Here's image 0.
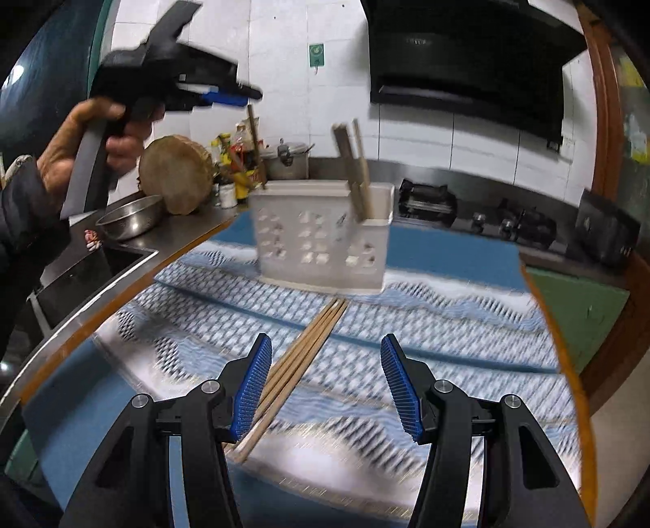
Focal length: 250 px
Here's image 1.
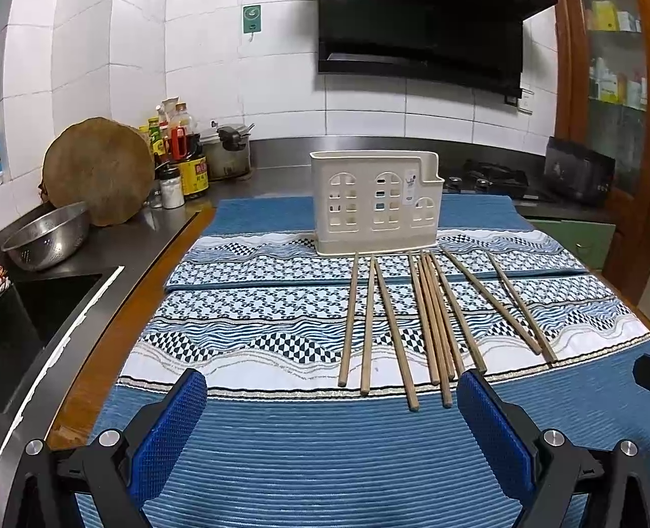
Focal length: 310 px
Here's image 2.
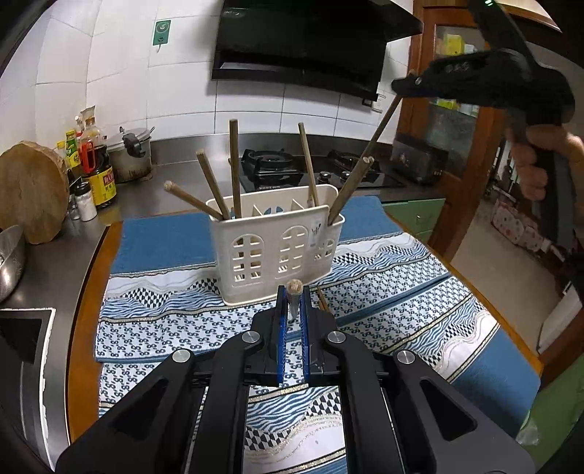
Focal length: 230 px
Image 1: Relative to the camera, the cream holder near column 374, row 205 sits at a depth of 423 millimetres.
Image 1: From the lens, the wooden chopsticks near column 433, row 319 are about 310 millimetres away.
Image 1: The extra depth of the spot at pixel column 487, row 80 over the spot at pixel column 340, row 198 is 618 millimetres.
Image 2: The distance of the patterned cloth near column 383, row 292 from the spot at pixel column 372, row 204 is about 321 millimetres.
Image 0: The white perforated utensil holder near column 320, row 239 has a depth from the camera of 321 millimetres.
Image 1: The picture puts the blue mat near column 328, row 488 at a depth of 168 millimetres.
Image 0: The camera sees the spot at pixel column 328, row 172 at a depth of 1107 millimetres.
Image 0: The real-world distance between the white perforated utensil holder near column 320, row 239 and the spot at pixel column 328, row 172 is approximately 902 millimetres.
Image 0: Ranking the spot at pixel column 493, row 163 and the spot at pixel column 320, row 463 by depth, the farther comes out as the spot at pixel column 493, row 163.
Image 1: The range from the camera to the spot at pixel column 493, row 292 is 358 millimetres.
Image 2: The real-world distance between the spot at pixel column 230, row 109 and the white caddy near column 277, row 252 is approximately 901 millimetres.
